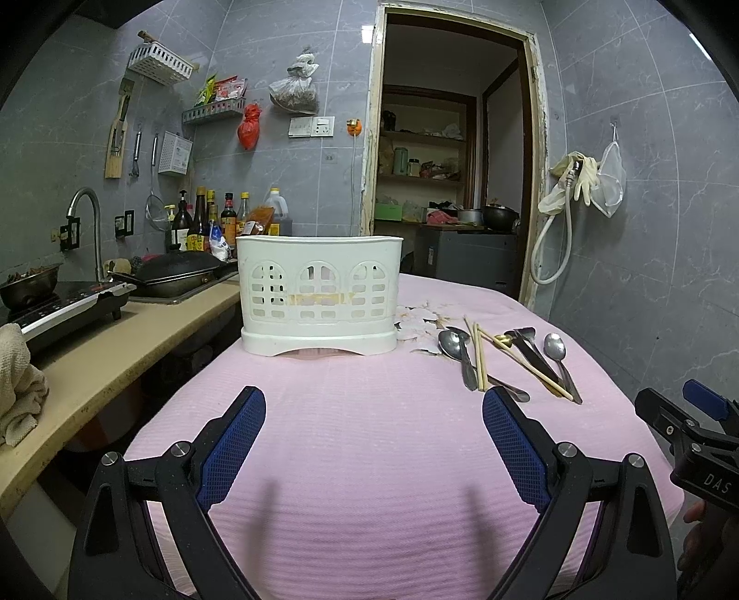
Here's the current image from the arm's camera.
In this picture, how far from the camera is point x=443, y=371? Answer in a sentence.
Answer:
The z-distance from the camera to point x=443, y=371 is 28.6 centimetres.
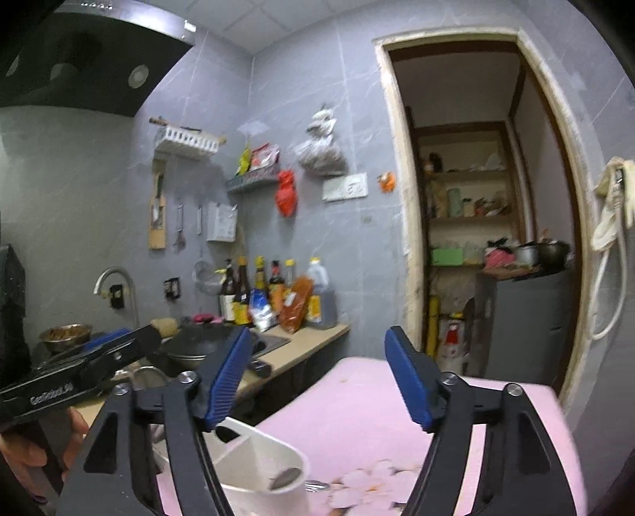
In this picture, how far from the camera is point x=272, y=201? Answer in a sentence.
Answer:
The z-distance from the camera to point x=272, y=201 is 104.5 centimetres.
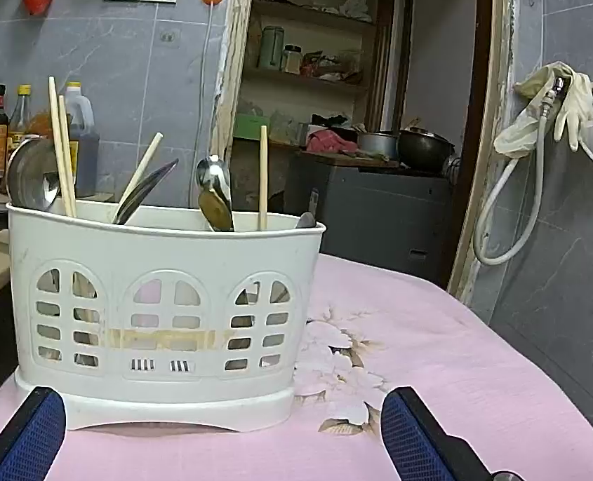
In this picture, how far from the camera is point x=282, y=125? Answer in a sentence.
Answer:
The z-distance from the camera to point x=282, y=125 is 223.1 centimetres.
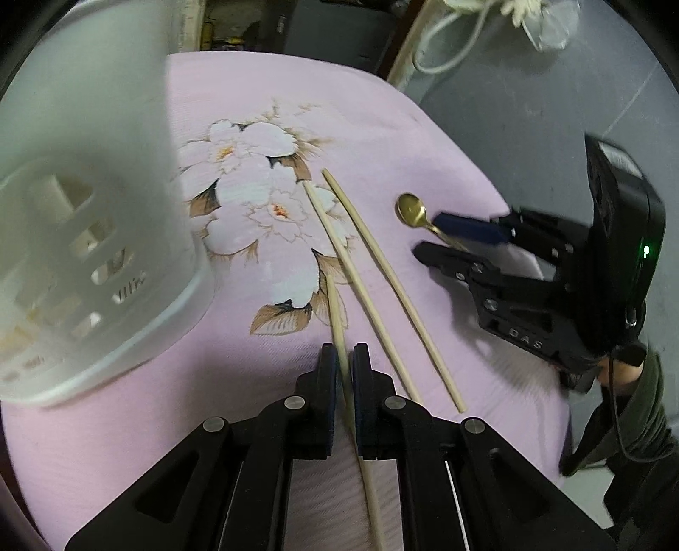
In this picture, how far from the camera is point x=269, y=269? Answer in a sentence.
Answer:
The z-distance from the camera to point x=269, y=269 is 13.2 centimetres.
